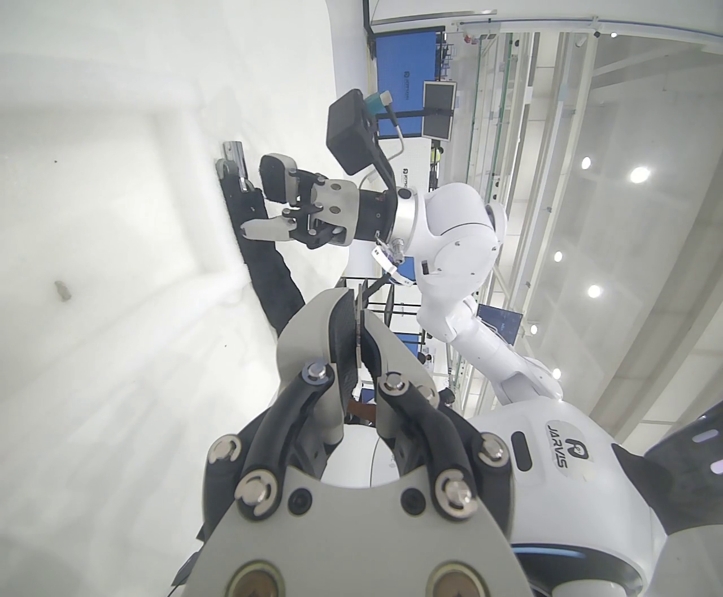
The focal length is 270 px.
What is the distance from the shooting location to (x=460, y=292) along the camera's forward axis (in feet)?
1.170

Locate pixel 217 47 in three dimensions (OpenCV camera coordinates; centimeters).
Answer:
(-14.0, -26.8, 26.2)

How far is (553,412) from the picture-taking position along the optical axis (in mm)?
460

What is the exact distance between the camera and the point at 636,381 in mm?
3343

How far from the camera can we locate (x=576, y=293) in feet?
13.371

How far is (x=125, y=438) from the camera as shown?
7.74 inches

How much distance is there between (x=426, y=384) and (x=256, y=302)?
12.55 inches

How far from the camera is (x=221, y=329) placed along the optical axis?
0.302 m

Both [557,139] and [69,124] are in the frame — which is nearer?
[69,124]

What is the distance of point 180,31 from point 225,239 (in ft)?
0.626

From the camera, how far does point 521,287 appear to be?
16.444 feet

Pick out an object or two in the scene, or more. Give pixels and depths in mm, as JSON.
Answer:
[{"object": "key", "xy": [360, 323], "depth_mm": 127}]

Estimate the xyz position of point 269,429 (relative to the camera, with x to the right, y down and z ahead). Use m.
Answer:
(-0.022, 0.033, 0.072)

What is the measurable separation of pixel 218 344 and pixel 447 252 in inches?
10.91

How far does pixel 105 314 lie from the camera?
166 mm

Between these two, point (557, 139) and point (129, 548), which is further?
point (557, 139)

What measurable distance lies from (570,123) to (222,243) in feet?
17.947

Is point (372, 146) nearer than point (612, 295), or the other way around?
point (372, 146)
